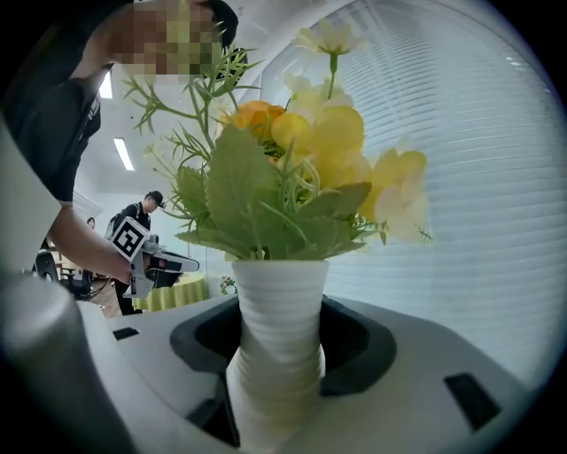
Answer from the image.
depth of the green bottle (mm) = Not in the image
the surface at (392, 131) depth estimate (mm) = 200
distance camera to the surface at (381, 127) (mm) = 217
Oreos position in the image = Not in view
3D dist the surface at (373, 133) to the white ribbed vase near (277, 345) (mm) = 386
